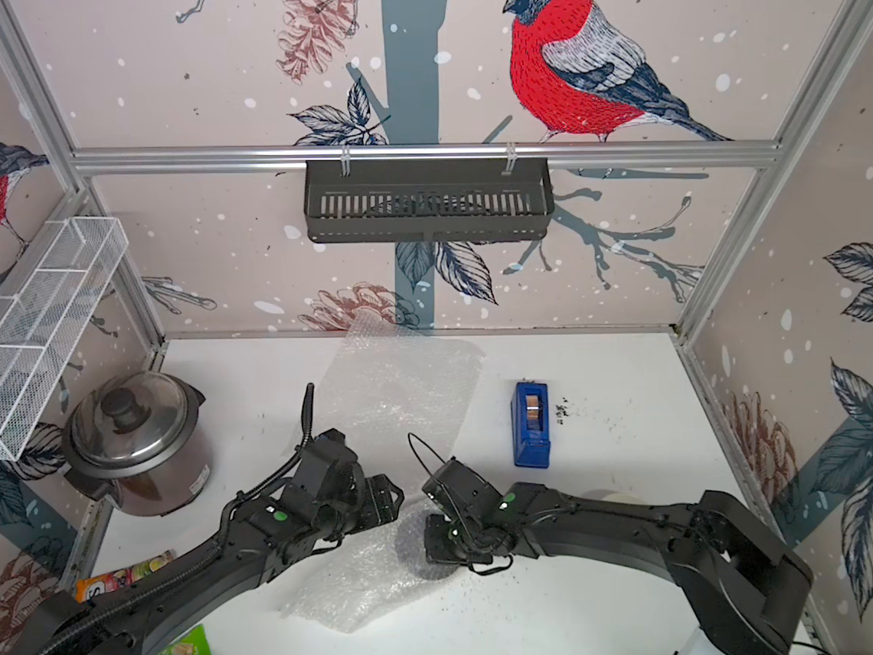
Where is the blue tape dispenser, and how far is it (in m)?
(529, 407), 1.019 m
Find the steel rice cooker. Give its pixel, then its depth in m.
(136, 441), 0.870 m
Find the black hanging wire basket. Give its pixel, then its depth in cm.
(373, 204), 108.3 cm
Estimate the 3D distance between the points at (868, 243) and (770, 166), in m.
0.26
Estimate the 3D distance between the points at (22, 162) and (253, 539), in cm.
72.4
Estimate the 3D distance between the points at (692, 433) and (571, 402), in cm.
23.1
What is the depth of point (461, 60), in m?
0.87
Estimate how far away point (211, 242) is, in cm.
110.1
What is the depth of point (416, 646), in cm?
82.9
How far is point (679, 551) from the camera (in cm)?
47.7
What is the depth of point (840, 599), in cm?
84.4
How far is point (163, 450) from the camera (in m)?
0.84
